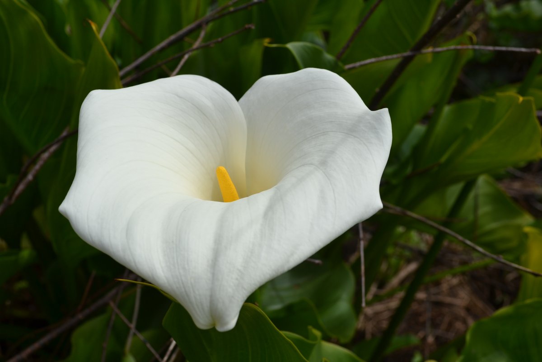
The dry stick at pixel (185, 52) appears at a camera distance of 35.1 centimetres.
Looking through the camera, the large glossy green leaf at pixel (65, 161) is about 35.5 centimetres away.
